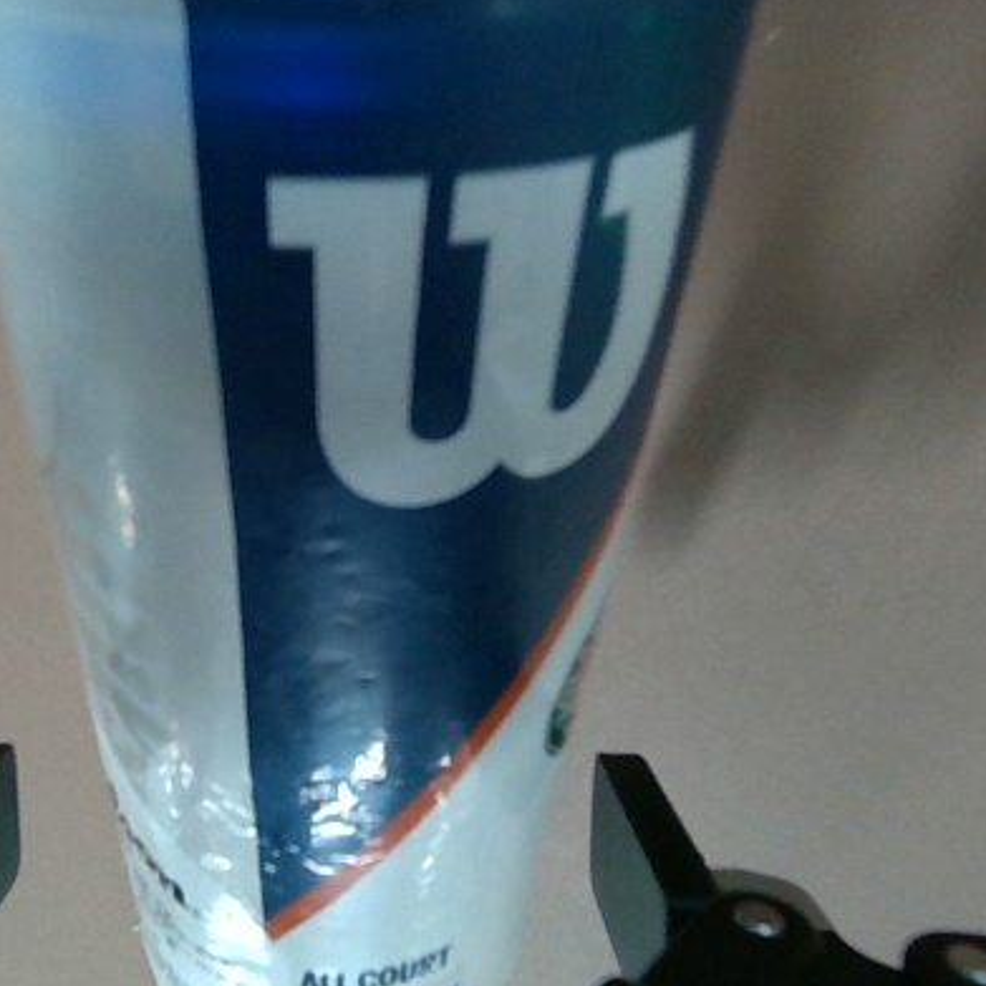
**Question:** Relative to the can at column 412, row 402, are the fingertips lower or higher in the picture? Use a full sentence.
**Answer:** The fingertips are lower in the picture.

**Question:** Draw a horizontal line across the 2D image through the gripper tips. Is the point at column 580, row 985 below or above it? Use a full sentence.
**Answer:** The point at column 580, row 985 appears below the gripper tips in the 2D image.

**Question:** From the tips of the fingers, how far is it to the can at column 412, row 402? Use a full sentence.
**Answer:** The can at column 412, row 402 is located 4.1 in from the end effector's fingertips.

